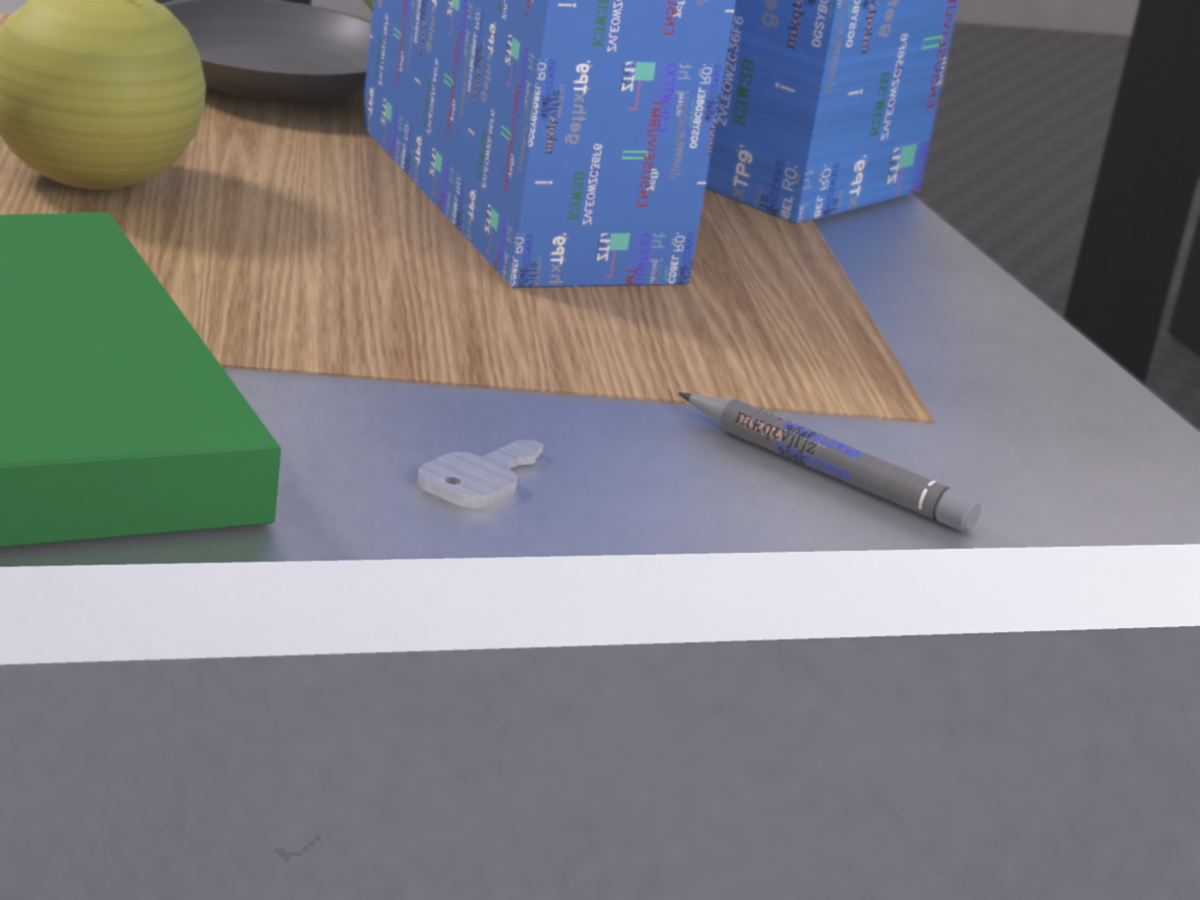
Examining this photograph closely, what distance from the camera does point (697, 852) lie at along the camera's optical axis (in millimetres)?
256

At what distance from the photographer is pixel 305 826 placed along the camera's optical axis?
23.8 cm

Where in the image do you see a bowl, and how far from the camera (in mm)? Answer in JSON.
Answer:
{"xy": [276, 48], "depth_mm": 854}

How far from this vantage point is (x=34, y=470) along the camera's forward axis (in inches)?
18.73

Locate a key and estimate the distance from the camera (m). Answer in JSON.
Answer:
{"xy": [477, 474], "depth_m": 0.541}

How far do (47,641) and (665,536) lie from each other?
1.036 feet

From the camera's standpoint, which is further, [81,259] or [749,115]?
[749,115]

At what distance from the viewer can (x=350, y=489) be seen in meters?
0.532

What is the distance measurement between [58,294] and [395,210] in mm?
175

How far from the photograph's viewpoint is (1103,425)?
2.082 feet

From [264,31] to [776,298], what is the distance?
27.4 centimetres

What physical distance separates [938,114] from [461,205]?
3.173m

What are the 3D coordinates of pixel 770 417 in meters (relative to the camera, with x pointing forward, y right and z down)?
(0.584, 0.045, -0.009)

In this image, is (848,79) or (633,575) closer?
(633,575)

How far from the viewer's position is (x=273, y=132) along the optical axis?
0.774m

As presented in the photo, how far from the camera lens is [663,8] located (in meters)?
0.645

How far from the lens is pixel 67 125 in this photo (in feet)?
2.170

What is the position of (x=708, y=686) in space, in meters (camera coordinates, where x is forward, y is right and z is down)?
(0.246, 0.012, 0.026)

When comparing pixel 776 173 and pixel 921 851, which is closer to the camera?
pixel 921 851
